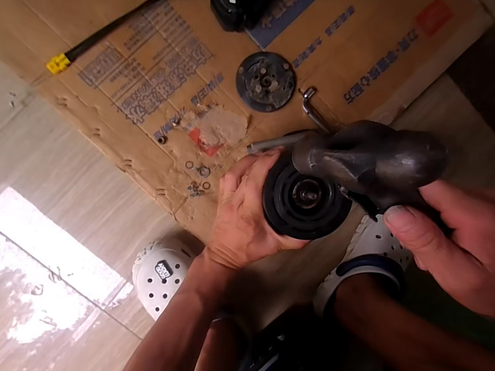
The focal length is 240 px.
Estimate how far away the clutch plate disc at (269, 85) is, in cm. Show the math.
Opposite edges: (265, 51), (265, 112)
Physical size ≈ 10.8 cm
Apparent size = 112 - 51 = 61 px
Distance from the camera = focal length * physical size / apparent size = 240 * 10.8 / 61 = 42.5 cm
